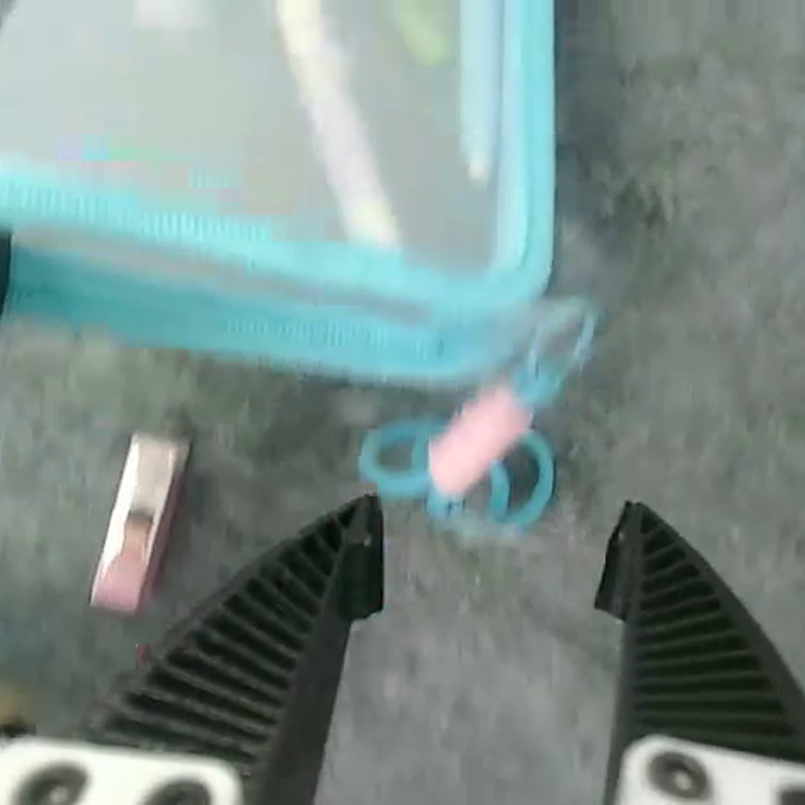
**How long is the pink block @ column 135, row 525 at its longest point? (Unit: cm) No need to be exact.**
6 centimeters.

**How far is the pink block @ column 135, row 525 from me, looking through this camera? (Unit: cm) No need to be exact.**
25 centimeters.

